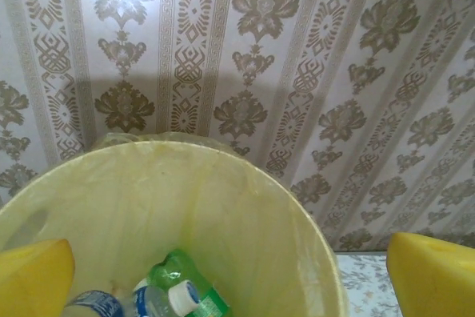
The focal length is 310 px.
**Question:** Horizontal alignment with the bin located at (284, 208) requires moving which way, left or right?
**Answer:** right

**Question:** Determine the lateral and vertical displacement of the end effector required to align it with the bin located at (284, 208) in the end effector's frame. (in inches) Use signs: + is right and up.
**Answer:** 2.2, -4.6

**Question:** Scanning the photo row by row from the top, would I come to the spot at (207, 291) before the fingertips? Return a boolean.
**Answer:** false

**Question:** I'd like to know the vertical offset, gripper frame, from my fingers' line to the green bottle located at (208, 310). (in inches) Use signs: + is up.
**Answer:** -10.3

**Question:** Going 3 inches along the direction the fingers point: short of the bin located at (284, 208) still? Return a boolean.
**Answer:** true

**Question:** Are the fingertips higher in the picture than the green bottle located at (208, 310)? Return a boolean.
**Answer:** true

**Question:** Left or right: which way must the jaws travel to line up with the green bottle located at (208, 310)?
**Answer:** left

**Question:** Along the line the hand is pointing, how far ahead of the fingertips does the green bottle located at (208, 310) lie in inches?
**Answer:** 6.4

